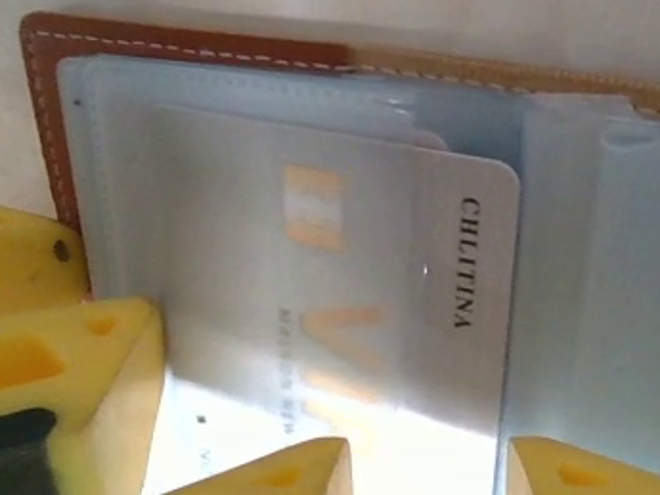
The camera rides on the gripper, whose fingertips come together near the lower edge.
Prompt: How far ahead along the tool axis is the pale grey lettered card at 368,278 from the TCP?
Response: 1.6 cm

